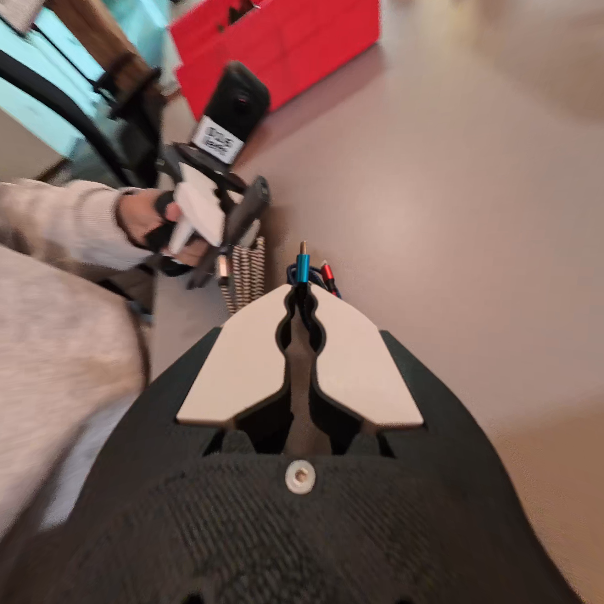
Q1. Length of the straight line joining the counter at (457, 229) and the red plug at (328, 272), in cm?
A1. Close to 11.4 cm.

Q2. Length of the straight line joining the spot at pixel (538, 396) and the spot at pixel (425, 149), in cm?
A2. Close to 23.2 cm.

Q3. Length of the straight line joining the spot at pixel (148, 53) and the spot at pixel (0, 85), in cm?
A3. Close to 177.8 cm.

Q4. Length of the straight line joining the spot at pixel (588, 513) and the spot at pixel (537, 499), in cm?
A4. Close to 1.9 cm.

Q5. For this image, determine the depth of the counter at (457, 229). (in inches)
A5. It's 8.1 in away.

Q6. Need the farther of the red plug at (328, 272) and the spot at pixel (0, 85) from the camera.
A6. The spot at pixel (0, 85), I'd say.

